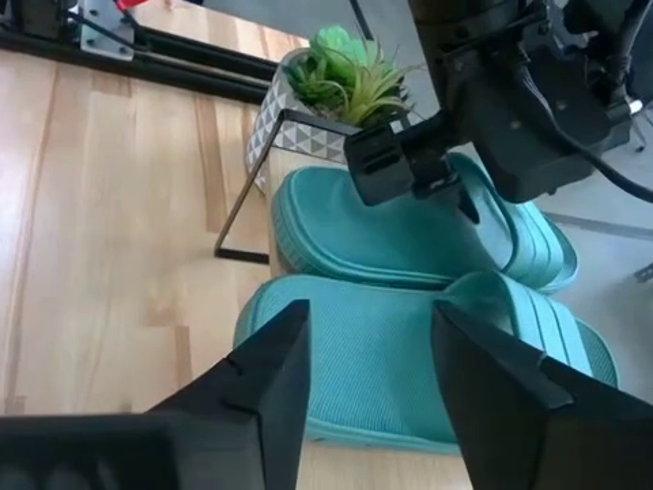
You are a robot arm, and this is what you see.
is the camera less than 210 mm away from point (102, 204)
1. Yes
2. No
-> 2. No
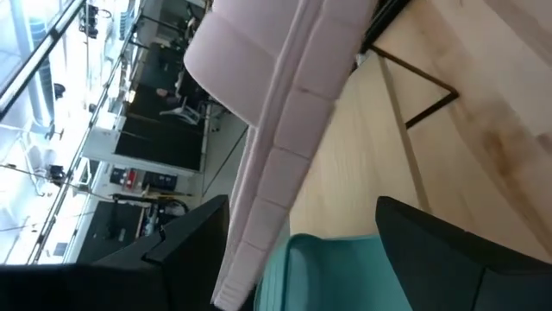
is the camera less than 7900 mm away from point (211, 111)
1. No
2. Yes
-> 2. Yes
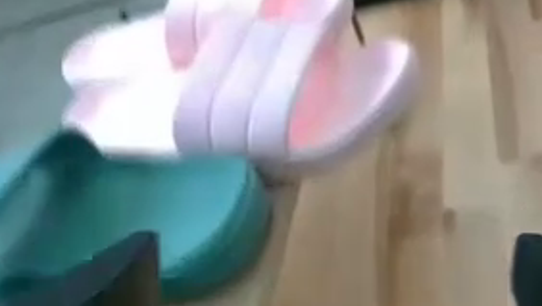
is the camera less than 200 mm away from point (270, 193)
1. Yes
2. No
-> 2. No
